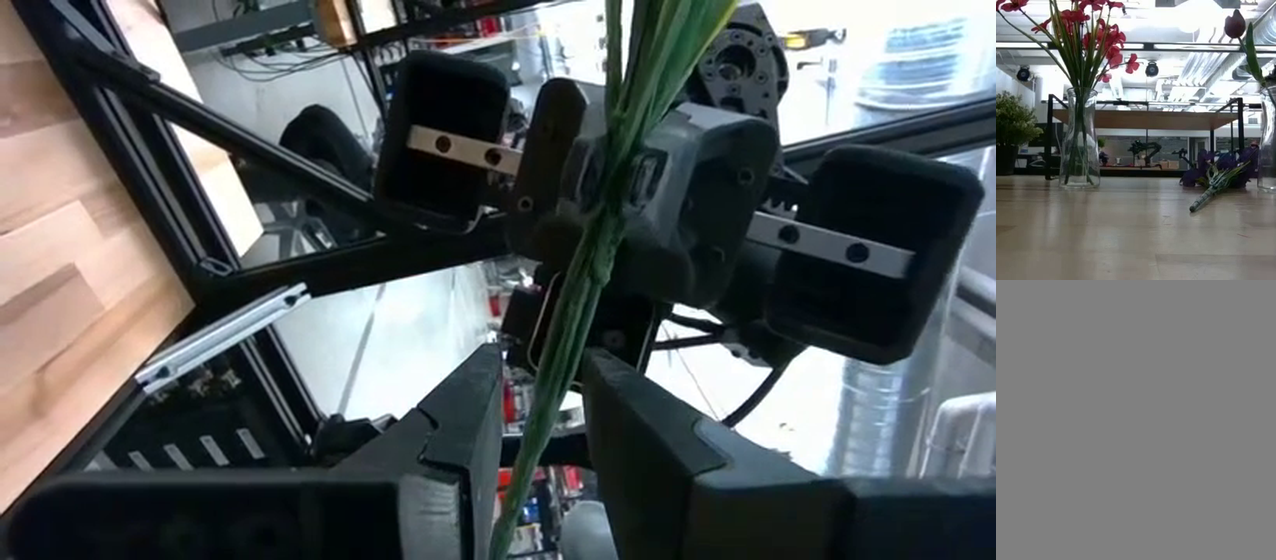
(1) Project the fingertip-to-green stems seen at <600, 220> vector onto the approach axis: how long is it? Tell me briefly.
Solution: Approximately 1 centimeter.
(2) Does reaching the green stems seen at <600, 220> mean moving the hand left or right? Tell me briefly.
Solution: Easy: right.
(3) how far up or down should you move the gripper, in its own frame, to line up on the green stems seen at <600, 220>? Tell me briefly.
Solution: Roughly 3 centimeters up.
